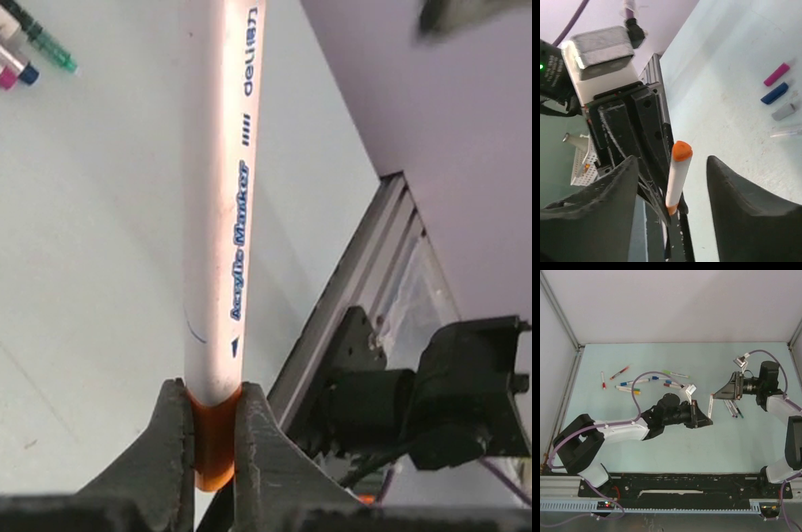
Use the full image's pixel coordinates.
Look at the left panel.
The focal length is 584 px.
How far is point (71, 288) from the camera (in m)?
0.289
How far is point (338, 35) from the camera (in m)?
0.560
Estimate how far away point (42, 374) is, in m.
0.270
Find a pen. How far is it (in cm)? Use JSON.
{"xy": [223, 205], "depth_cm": 9.8}
